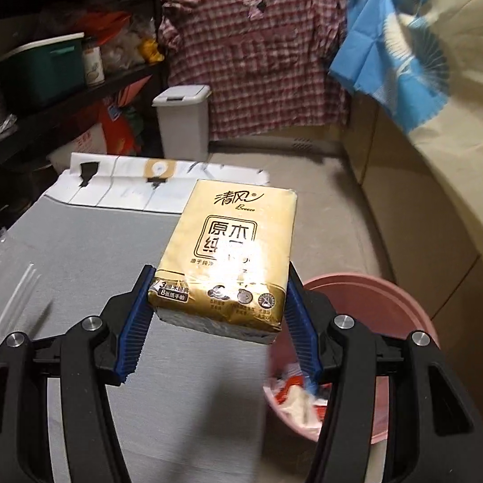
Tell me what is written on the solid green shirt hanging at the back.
The shirt hanging at the back is a red and white plaid one rather than solid green, and no writing can be made out on it.
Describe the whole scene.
A gripper with blue pads holds a gold package with Chinese writing above a grey surface in a cluttered room. To the right, a pink bin on the floor has some rubbish in it. Farther back are a plaid shirt, a pale lidded bin and dark shelves packed with household items.
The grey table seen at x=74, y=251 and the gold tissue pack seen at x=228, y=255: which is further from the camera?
the grey table
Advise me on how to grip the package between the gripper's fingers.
Hold it by its opposite sides with light, even pressure, so the soft pack isn't crushed and its wrapper doesn't tear.
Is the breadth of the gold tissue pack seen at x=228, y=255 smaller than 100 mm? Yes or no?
yes
